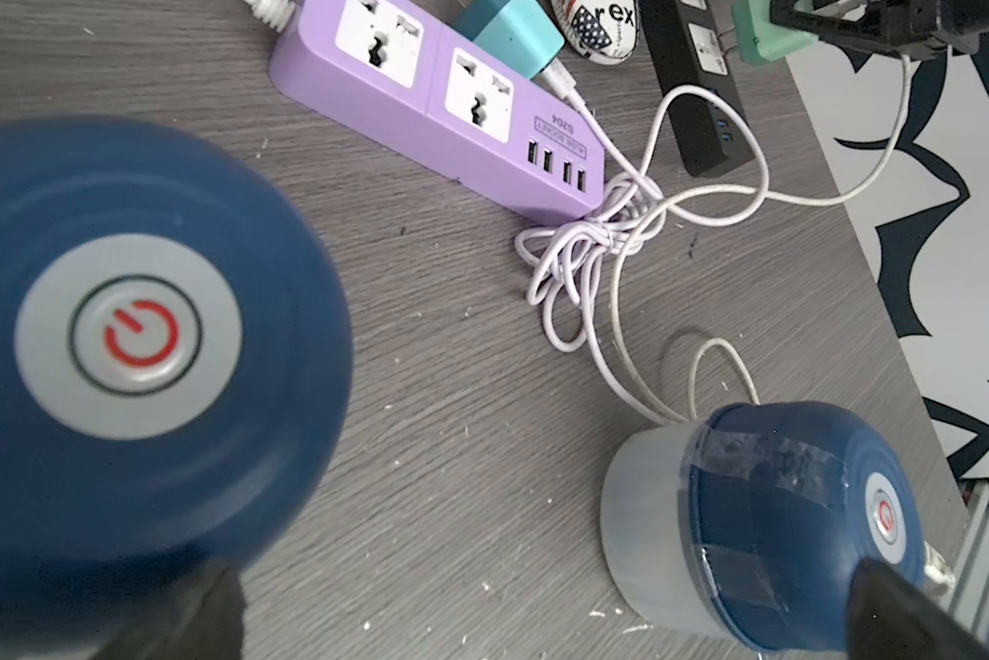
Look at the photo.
Sliding a ruler held flat across the picture from its top edge downward, which of the red power button at pixel [143, 304] or the purple power strip does the ruler reach first?
(A) the purple power strip
(B) the red power button
Answer: A
Would you disagree or agree that, from the camera's view, the purple power strip is not on the gripper's right?
(A) agree
(B) disagree
Answer: A
A rangefinder aimed at the purple power strip accidentally measured the red power button at pixel [143, 304] instead. Is the resulting reading for the purple power strip too high or too low?
(A) too low
(B) too high
Answer: A
If the camera were focused on the red power button at pixel [143, 304], would switching to the purple power strip mean focusing nearer?
(A) yes
(B) no
Answer: B
In a left-to-right mirrored copy of this picture, which half holds the red power button at pixel [143, 304]: right or left?
(A) left
(B) right
Answer: B
